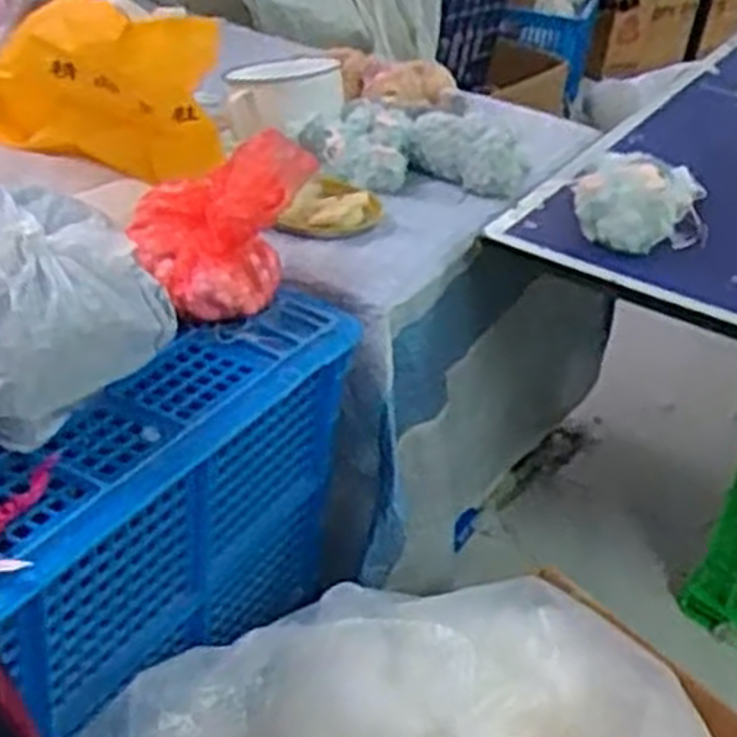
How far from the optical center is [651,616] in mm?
1442

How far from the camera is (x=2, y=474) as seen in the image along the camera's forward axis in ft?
2.354

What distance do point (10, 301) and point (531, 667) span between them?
0.499 m

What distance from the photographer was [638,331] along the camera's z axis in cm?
160.7

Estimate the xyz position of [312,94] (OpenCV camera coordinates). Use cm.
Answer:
(-6.3, -30.4, 118.7)

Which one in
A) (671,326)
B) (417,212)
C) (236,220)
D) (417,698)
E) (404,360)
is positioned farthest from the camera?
(671,326)

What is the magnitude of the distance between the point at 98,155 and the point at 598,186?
0.504 metres

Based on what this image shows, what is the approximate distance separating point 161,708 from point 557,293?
89.0 cm

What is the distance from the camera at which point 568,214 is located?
1.102m

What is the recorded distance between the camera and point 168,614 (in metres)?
0.817

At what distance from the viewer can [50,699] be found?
2.349 ft

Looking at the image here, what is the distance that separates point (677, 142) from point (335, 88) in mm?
509

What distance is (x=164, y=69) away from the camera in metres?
0.975

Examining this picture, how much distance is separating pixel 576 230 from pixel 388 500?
1.126ft

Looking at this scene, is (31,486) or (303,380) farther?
(303,380)

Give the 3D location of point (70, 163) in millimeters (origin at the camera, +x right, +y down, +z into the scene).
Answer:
(-284, -196, 1014)

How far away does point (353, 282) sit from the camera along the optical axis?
1.000 m

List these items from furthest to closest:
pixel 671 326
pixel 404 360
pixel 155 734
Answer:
pixel 671 326 > pixel 404 360 > pixel 155 734

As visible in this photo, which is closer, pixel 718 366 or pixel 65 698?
pixel 65 698

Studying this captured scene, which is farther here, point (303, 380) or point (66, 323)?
point (303, 380)

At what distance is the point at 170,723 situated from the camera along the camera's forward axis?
66.4 centimetres

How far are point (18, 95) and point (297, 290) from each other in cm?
33.8

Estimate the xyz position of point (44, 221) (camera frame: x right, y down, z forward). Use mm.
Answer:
(-234, -106, 768)
